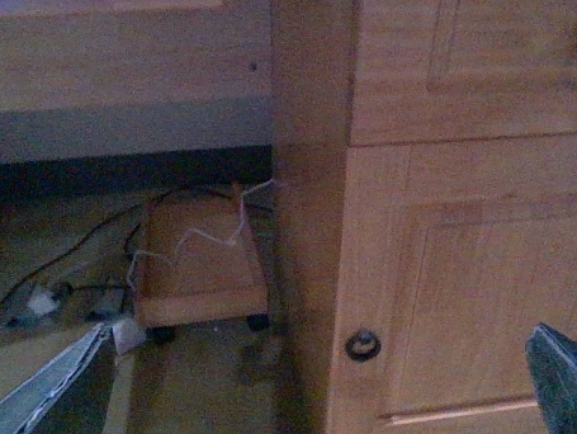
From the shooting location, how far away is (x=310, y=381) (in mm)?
706

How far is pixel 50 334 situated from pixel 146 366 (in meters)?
0.325

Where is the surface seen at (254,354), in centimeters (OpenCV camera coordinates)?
(-7.7, 30.7, 111.8)

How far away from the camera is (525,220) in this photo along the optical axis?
0.514 meters

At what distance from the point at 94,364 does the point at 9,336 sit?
1314mm

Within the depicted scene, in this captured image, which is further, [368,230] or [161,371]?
[161,371]

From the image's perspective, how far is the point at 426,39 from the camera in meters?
0.412

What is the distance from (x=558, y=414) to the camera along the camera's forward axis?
0.091 meters

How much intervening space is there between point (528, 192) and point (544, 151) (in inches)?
1.66

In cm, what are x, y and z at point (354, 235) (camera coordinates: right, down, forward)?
(6.3, 1.8, 49.1)

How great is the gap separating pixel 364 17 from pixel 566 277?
0.377 metres

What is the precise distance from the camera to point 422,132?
0.443 m

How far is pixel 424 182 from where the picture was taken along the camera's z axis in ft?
1.547

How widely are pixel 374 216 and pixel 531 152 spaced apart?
15.7cm

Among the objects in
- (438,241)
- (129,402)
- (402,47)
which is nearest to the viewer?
(402,47)

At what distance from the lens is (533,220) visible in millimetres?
516

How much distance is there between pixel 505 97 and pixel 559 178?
0.113m

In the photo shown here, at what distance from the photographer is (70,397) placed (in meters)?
0.080

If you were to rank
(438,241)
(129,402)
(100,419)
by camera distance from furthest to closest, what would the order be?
(129,402)
(438,241)
(100,419)

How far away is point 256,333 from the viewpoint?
3.826 ft

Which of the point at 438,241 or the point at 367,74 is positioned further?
the point at 438,241

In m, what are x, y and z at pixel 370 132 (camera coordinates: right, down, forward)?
(0.070, -0.072, 0.436)

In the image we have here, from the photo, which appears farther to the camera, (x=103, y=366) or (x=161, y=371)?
(x=161, y=371)
